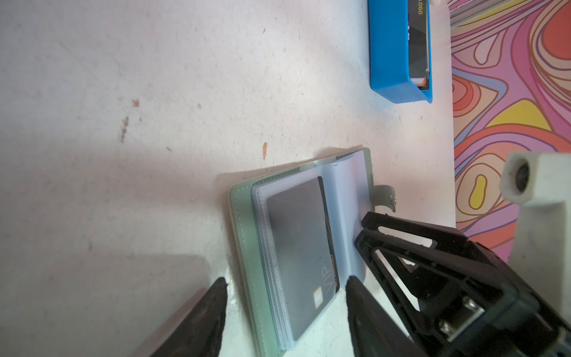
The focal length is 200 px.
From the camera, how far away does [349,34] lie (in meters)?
0.198

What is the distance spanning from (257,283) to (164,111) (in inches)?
3.62

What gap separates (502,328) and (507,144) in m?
0.672

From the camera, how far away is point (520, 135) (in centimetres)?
52.8

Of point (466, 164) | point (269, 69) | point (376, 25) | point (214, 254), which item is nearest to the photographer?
point (214, 254)

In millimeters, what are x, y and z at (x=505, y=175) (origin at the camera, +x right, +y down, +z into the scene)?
(153, -1, 140)

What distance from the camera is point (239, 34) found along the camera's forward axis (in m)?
0.115

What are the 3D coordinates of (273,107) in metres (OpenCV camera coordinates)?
(-0.009, -0.042, 0.130)

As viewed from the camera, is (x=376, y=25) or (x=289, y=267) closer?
(x=289, y=267)

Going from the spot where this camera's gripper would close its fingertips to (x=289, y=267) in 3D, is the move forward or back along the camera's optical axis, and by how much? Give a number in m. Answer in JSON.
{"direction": "forward", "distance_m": 0.027}

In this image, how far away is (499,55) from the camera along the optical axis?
1.865 feet

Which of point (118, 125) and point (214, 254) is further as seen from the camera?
point (214, 254)

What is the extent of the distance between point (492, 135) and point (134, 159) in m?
0.817

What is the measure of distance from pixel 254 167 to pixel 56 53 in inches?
3.37

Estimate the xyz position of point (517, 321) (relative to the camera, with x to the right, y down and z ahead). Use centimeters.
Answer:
(12.4, 7.3, 10.7)

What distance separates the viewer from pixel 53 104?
6.7 cm

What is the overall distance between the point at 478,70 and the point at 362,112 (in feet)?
2.195

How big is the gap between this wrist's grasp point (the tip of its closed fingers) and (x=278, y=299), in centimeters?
2.7

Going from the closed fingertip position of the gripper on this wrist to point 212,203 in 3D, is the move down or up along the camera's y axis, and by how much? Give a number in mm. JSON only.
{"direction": "up", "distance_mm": 38}

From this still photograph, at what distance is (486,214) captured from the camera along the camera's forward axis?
0.567m

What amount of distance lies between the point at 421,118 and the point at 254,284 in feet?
1.287

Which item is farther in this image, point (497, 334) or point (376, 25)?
point (376, 25)

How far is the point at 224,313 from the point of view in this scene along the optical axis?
9.1 cm

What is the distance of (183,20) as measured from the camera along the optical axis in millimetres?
95

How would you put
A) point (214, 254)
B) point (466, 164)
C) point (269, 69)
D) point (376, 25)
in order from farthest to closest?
1. point (466, 164)
2. point (376, 25)
3. point (269, 69)
4. point (214, 254)

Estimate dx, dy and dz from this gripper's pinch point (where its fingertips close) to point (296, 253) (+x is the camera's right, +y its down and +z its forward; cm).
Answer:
(0.6, -0.6, 3.1)

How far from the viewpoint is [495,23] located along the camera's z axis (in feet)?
1.894
